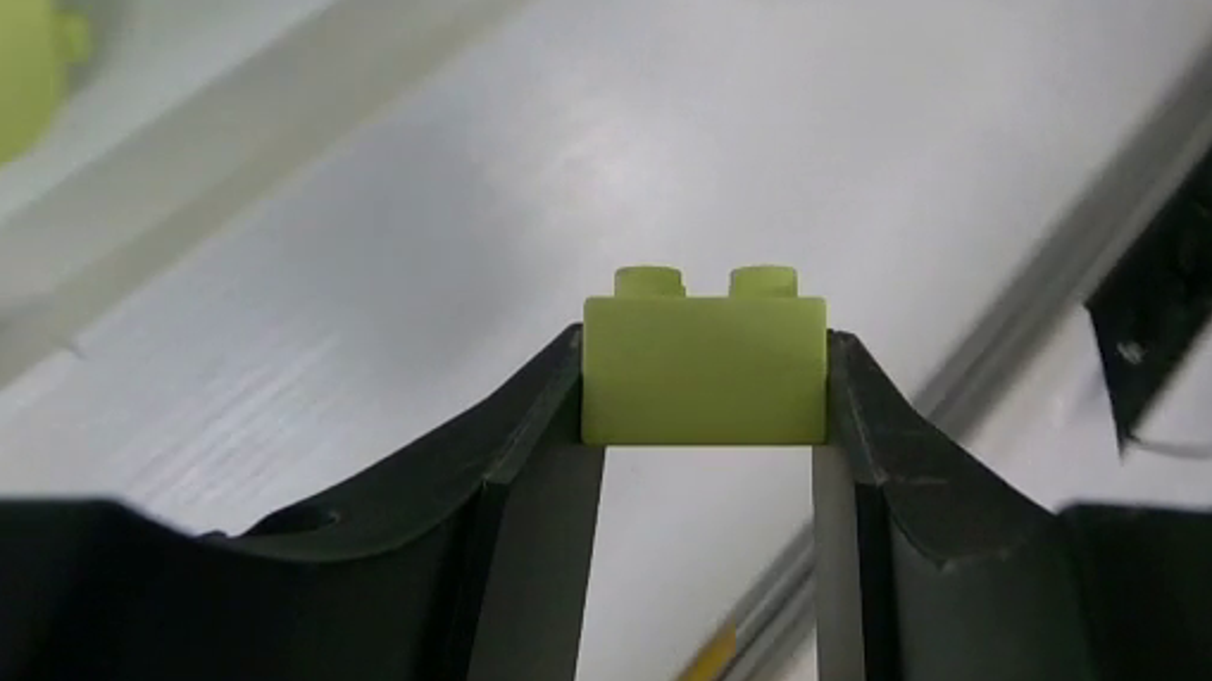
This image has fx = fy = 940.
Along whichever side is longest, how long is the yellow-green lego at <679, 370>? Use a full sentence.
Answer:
The overall length of the yellow-green lego at <679, 370> works out to 31 mm.
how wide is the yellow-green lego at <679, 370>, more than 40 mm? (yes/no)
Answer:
no
